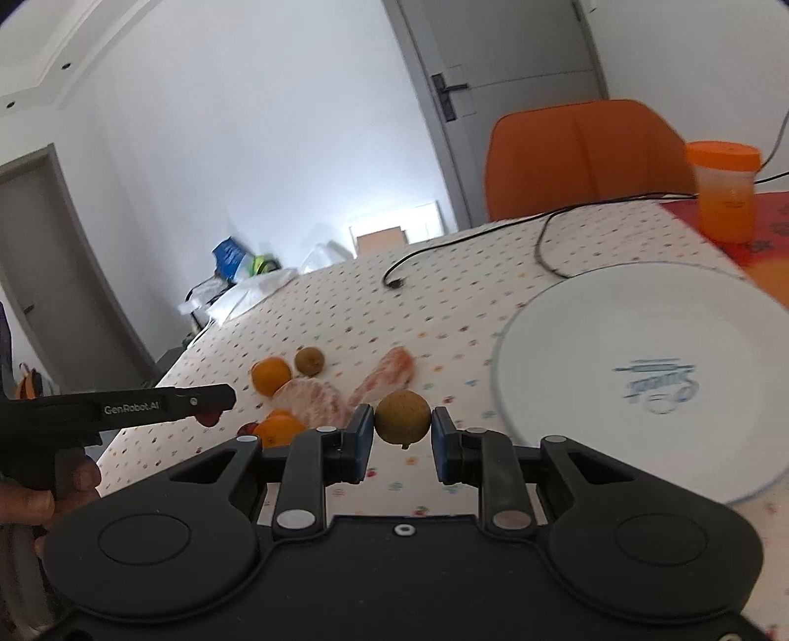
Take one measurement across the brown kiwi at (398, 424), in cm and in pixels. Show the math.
Real size: about 2.0 cm
Edge pixels: (389, 443), (415, 393)
Apparent size = sqrt((415 - 389)^2 + (443 - 393)^2) = 56 px
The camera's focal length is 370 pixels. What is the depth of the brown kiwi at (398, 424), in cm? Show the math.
Depth = focal length * real size / apparent size = 370 * 2.0 / 56 = 13.2 cm
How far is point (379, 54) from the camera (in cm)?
136.3
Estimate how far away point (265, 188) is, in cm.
178.3
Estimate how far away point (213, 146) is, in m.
1.667
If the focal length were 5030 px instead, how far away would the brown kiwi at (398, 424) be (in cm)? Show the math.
Depth = focal length * real size / apparent size = 5030 * 2.0 / 56 = 179.6 cm
